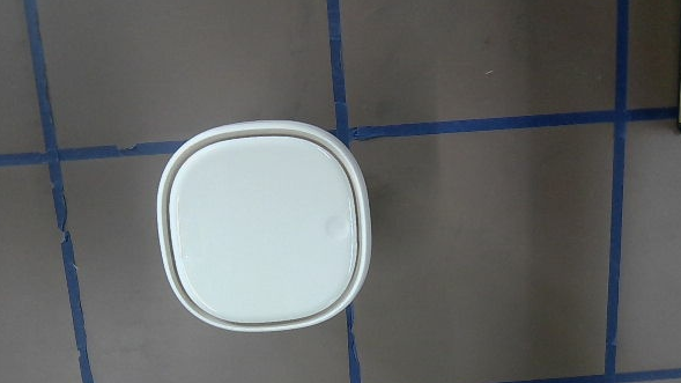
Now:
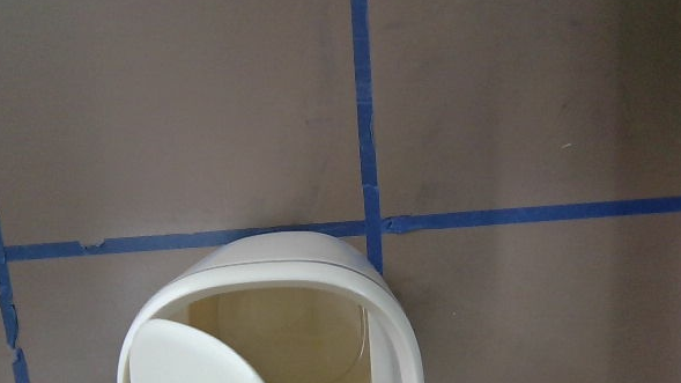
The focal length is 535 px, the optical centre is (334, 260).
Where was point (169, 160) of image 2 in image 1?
[187, 81]
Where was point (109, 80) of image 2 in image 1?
[142, 19]
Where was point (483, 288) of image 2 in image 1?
[429, 185]
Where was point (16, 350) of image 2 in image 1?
[65, 232]
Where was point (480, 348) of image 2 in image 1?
[427, 234]
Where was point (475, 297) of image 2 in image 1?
[422, 192]
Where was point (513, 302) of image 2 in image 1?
[452, 196]
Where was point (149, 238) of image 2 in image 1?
[171, 143]
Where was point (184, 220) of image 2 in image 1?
[197, 129]
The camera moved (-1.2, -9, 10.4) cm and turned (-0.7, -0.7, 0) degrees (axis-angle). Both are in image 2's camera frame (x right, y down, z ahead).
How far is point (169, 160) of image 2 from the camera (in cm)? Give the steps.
Same point in image 1: (187, 81)
Lens distortion: small
Without the rotation = (187, 81) rotated by (0.7, 0.7, 0) degrees = (193, 74)
Disparity in y = 74 − 160 = -86 px
Pixels from centre = 74 − 260 = -186 px
Depth = (focal length × move down − pixels from centre × move ahead) ÷ disparity = (535 × (-9) − (-186) × 10.4) ÷ (-86) = (-4815 − (-1934.4)) ÷ (-86) = -2880.6 ÷ (-86) = 33.5 cm
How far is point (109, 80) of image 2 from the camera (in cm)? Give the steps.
Same point in image 1: (142, 19)
Lens distortion: small
Without the rotation = (142, 19) rotated by (0.7, 0.7, 0) degrees = (148, 12)
Disparity in y = 12 − 80 = -68 px
Pixels from centre = 12 − 260 = -248 px
Depth = (focal length × move down − pixels from centre × move ahead) ÷ disparity = (535 × (-9) − (-248) × 10.4) ÷ (-68) = (-4815 − (-2579.2)) ÷ (-68) = -2235.8 ÷ (-68) = 32.9 cm
